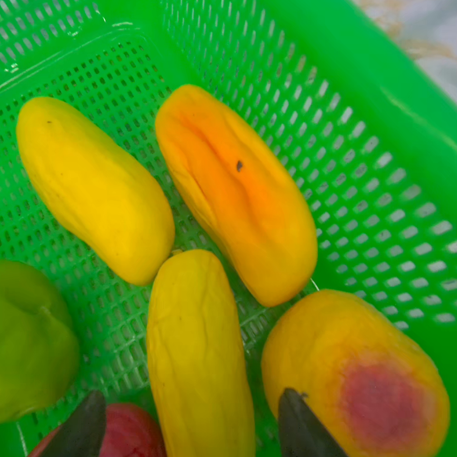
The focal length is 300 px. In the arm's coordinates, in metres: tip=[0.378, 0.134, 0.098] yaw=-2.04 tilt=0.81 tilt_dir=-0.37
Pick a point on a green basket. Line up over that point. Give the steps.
Green basket: at (436, 131)
Spot straight below the gripper: (193, 390)
Gap right in the picture ≈ 0.083 m
Gap up in the picture ≈ 0.077 m
Picture right, in the arm's axes = (cos(yaw), sin(yaw)) = (cos(-2.04), sin(-2.04)) = (-0.452, -0.892)
Picture up, in the arm's axes = (-sin(yaw), cos(yaw)) = (0.892, -0.452)
Move = gap right · picture right + gap up · picture up = 0.083 · (-0.452, -0.892) + 0.077 · (0.892, -0.452) = (0.031, -0.109) m
Goal = tip + move = (0.378, 0.134) + (0.031, -0.109) = (0.409, 0.025) m
Distance to move = √(0.031² + (-0.109)²) = 0.113 m
Already lined up (within 0.02 m)? 0.113 ≥ 0.02, so no
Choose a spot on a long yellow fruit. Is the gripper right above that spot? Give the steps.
Long yellow fruit: at (195, 345)
Spot straight below the gripper: (193, 390)
Gap right in the picture ≈ 0.001 m
Gap up in the picture ≈ 0.016 m
Picture right, in the arm's axes = (cos(yaw), sin(yaw)) = (cos(-2.04), sin(-2.04)) = (-0.452, -0.892)
Picture up, in the arm's axes = (-sin(yaw), cos(yaw)) = (0.892, -0.452)
Move = gap right · picture right + gap up · picture up = 0.001 · (-0.452, -0.892) + 0.016 · (0.892, -0.452) = (0.014, -0.008) m
Goal = tip + move = (0.378, 0.134) + (0.014, -0.008) = (0.392, 0.126) m
Distance to move = √(0.014² + (-0.008)²) = 0.016 m
Lined up (within 0.02 m)? 0.016 < 0.02, so yes
